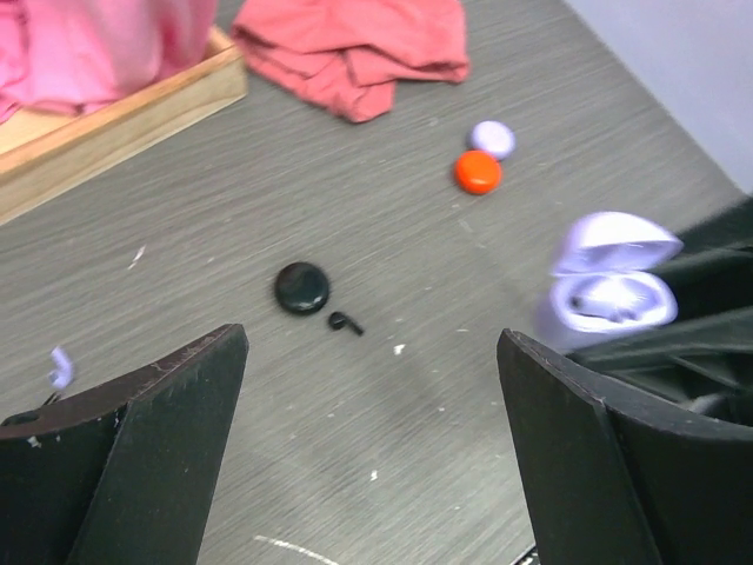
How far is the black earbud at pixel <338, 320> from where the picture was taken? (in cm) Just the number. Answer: 39.8
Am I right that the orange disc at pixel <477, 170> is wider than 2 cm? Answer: yes
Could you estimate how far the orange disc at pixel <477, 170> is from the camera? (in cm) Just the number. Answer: 48.3
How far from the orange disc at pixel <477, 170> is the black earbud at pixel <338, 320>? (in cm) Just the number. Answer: 22.1
